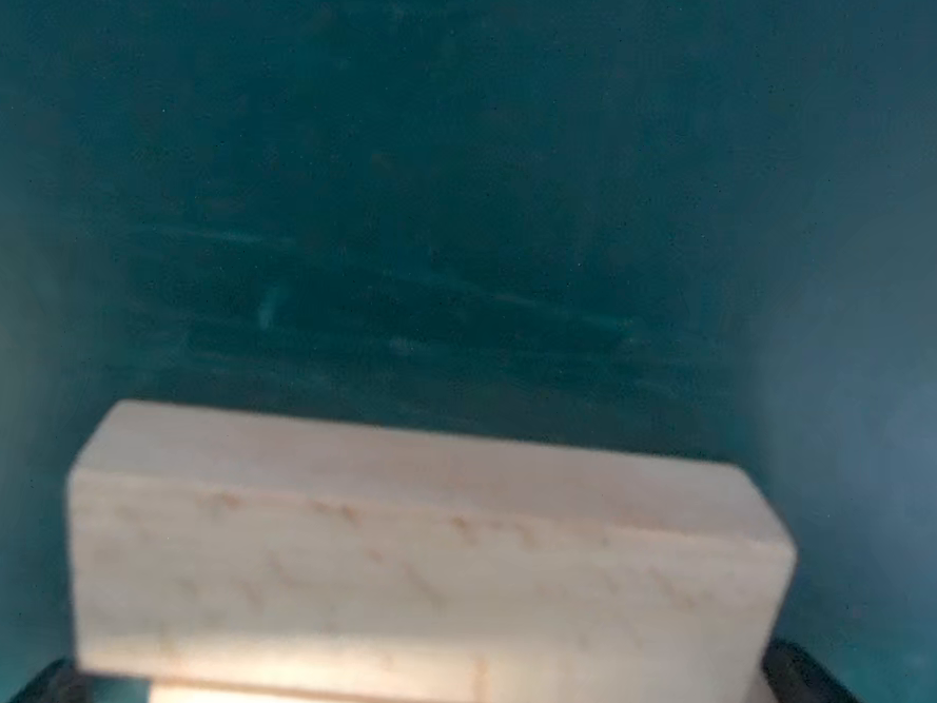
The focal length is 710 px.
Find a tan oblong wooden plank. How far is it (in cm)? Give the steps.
Position in the image: (288, 552)
Opposite edges: (70, 532), (780, 603)
Apparent size = √((780 − 70)² + (603 − 532)²) = 714 px
Real size ≈ 7.4 cm
Depth = focal length × real size / apparent size = 710 × 7.4 / 714 = 7.4 cm
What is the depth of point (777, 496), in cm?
8.8
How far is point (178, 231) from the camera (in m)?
0.077
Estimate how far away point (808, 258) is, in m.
0.078
